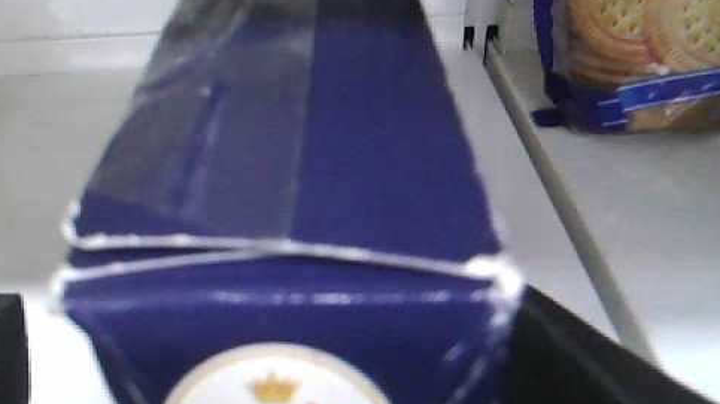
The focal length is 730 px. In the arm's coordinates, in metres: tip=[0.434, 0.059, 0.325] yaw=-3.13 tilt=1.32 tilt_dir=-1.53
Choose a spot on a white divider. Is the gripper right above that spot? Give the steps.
White divider: pixel (555, 194)
Where the gripper would land: (254, 340)
Offset right in the image ~ 0.104 m
Offset up in the image ~ 0.131 m
Image right, in the arm's axes = (cos(yaw), sin(yaw)) = (cos(-3.13), sin(-3.13)) = (-1.000, -0.012)
Image up, in the arm's axes = (-sin(yaw), cos(yaw)) = (0.012, -1.000)
Move = offset right * image right + offset up * image up = 0.104 * (-1.000, -0.012) + 0.131 * (0.012, -1.000) = (-0.102, -0.132) m
Target = tip + move = (0.434, 0.059) + (-0.102, -0.132) = (0.332, -0.073) m
Distance to move = sqrt((-0.102)**2 + (-0.132)**2) = 0.167 m
Lined up (within 0.02 m)? 0.167 >= 0.02, so no
